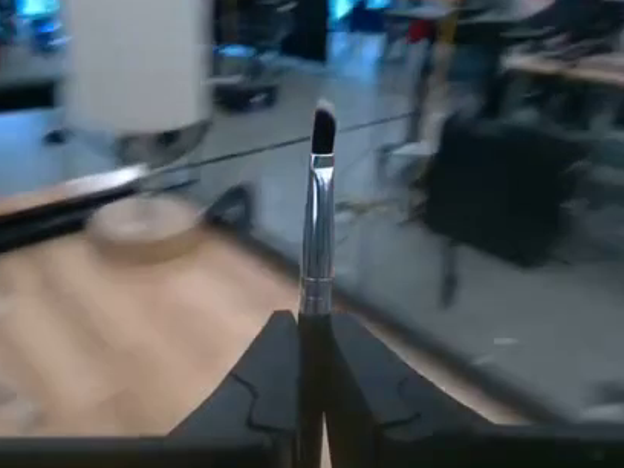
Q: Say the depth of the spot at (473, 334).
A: 198.0 cm or so.
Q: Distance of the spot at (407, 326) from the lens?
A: Around 51.9 cm.
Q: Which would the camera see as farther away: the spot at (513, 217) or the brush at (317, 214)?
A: It would be the spot at (513, 217).
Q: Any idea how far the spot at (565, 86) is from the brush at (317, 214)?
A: They're about 272.0 cm apart.
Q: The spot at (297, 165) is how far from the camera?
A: 334.7 cm or so.
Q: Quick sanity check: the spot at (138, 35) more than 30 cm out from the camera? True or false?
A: true
